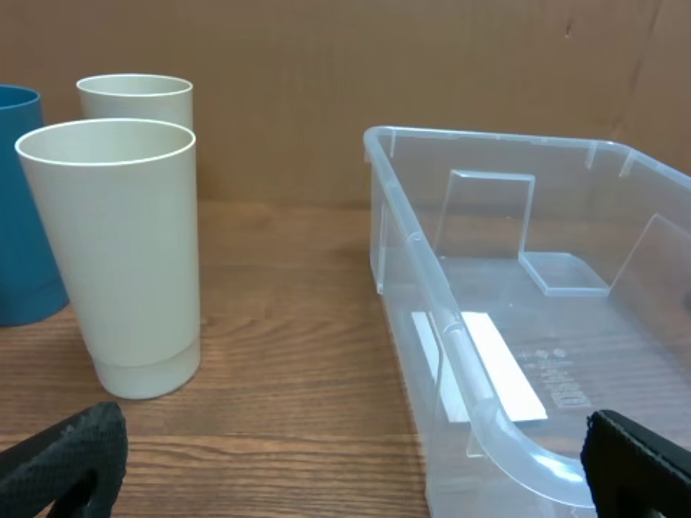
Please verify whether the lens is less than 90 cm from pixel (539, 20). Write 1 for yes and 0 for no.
1
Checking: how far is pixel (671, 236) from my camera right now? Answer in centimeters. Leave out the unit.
41.4
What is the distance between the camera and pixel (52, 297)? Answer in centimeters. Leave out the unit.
37.7
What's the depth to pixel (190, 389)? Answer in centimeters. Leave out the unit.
32.5
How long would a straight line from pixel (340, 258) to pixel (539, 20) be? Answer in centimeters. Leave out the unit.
34.6
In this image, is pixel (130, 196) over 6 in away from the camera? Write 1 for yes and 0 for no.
1
